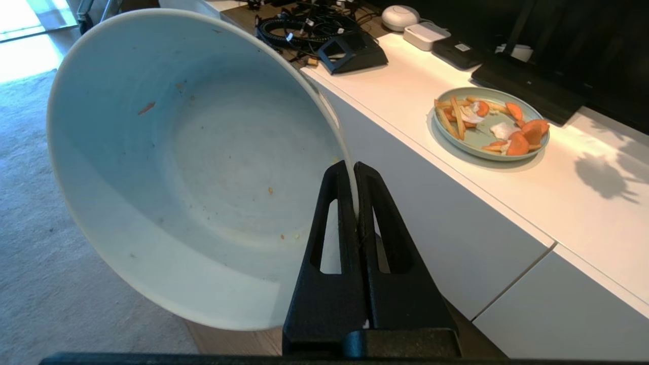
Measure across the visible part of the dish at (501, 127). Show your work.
Actual size ≈ 19.9 cm
Opposite edges: (434, 106), (547, 142)
Size in pixels = √((547 - 434)² + (142 - 106)²) = 119 px
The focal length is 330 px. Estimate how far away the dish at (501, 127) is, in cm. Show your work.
Depth = focal length · actual size / size in pixels = 330 · 19.9 / 119 = 55.2 cm
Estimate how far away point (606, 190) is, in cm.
51.6
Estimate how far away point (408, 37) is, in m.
0.811
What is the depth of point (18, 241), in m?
0.884
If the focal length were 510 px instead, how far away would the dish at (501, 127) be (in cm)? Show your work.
Depth = focal length · actual size / size in pixels = 510 · 19.9 / 119 = 85.3 cm
